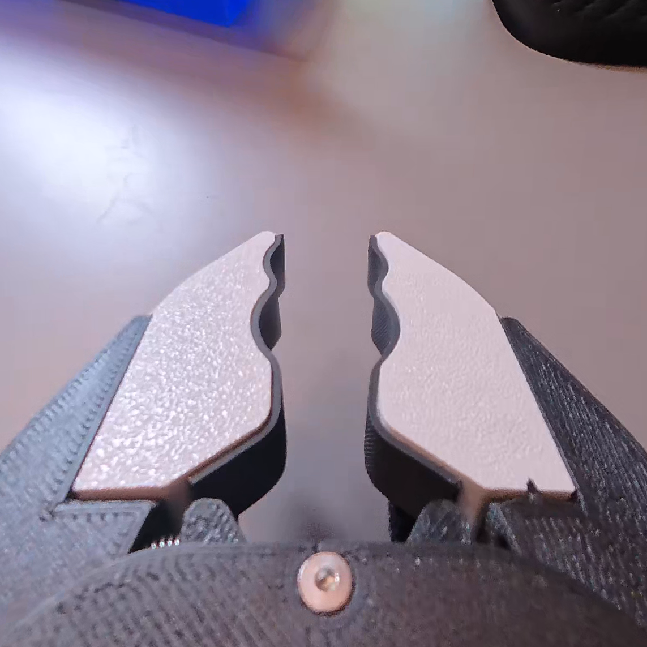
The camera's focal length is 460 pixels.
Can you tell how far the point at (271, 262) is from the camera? about 11.2 centimetres
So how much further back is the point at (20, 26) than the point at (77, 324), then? about 8.4 centimetres
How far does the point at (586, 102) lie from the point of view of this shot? about 25.6 centimetres
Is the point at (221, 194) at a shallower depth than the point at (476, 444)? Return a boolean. false
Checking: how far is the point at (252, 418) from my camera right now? about 7.5 centimetres
